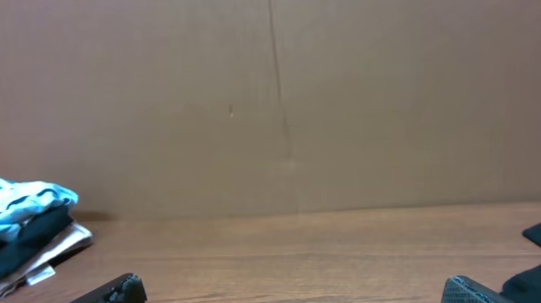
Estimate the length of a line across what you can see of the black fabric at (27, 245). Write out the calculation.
Physical size ≈ 4.4 cm
Opposite edges: (18, 233), (35, 254)
Apparent size = √((35 − 18)² + (254 − 233)²) = 27 px
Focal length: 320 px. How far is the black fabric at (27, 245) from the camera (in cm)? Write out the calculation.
Depth = focal length × physical size / apparent size = 320 × 4.4 / 27 = 52.1 cm
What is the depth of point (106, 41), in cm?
59.0
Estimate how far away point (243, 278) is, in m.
0.476
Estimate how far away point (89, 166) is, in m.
0.711
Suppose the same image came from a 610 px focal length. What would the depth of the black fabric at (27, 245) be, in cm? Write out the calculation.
Depth = focal length × physical size / apparent size = 610 × 4.4 / 27 = 99.4 cm
